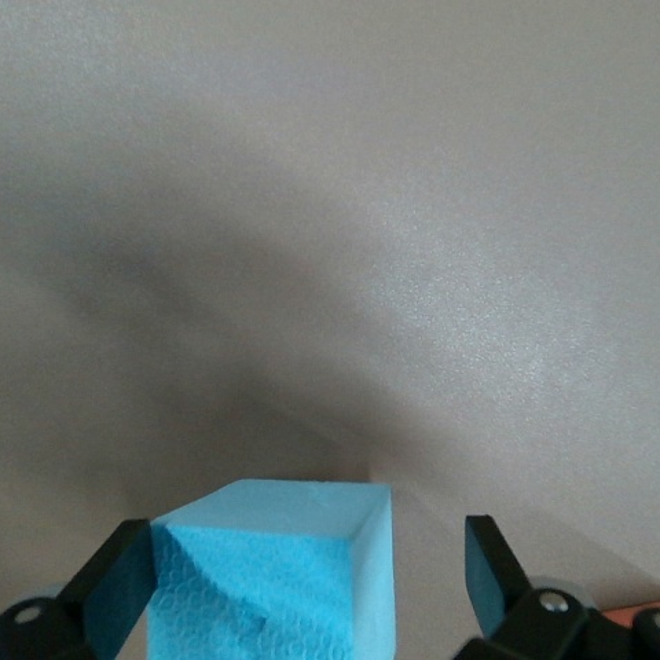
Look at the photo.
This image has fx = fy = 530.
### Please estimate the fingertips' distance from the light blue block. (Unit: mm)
31 mm

